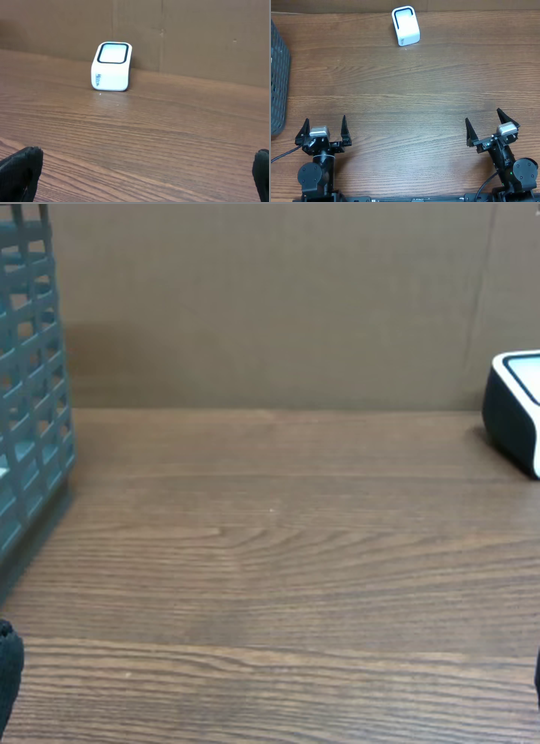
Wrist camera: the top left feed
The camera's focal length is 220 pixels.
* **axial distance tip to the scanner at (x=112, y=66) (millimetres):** 415
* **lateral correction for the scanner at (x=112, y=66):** left
